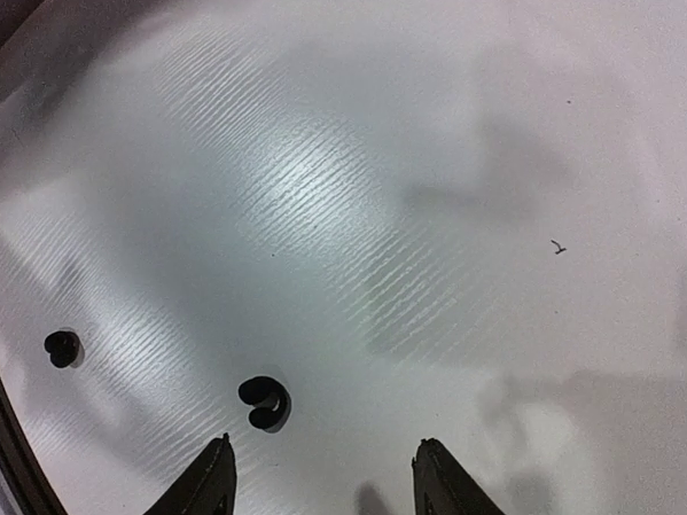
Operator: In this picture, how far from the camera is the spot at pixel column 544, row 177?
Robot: 19.3 centimeters.
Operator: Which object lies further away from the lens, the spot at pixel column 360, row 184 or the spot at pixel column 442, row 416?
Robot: The spot at pixel column 360, row 184.
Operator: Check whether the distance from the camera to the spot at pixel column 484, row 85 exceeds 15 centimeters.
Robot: Yes.
